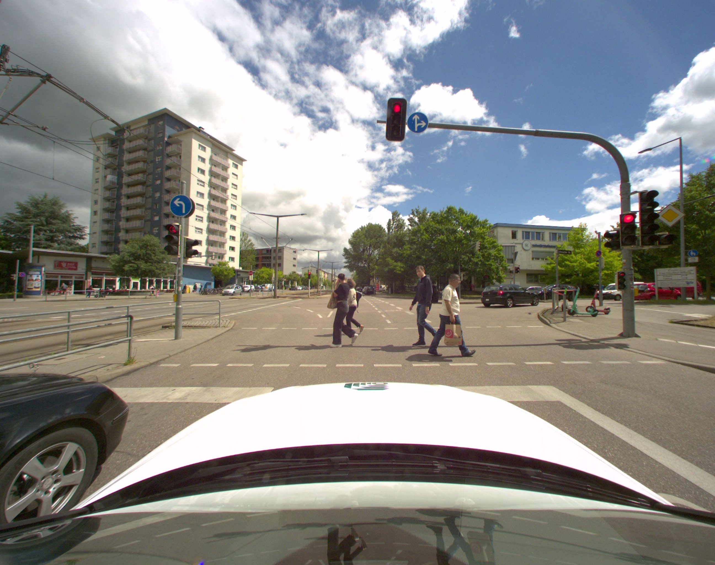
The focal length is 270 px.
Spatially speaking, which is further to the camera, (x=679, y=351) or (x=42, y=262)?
(x=42, y=262)

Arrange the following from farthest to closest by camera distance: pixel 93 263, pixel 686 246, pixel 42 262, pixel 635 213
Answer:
pixel 93 263 → pixel 42 262 → pixel 686 246 → pixel 635 213

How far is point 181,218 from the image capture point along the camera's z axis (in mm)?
7259

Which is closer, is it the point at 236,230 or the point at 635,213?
the point at 635,213

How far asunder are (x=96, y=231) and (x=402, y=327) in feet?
298

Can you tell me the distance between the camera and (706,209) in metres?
16.5

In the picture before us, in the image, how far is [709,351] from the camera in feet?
17.6

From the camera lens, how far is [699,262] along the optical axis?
16.6 metres

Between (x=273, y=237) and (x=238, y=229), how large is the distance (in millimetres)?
47785

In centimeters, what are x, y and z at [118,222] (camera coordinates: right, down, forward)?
(-6099, -1442, 6686)

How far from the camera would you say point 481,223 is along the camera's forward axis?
35.1m

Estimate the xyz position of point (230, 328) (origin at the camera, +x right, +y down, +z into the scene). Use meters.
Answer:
(-4.49, 1.60, 9.13)

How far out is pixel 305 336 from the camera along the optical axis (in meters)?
7.70

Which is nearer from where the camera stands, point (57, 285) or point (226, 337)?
point (226, 337)

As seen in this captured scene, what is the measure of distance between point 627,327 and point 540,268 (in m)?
37.2

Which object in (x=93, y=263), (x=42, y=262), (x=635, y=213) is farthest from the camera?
(x=93, y=263)

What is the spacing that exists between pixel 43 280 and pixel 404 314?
46.0 m

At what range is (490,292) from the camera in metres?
16.0

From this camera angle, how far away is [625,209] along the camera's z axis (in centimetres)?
693

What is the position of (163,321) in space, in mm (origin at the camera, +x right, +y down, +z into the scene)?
(-8225, 1652, 11080)

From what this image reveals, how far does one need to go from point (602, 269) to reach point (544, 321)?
3455 cm

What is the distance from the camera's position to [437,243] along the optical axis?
34.1 meters

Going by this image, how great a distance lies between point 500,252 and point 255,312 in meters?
30.9
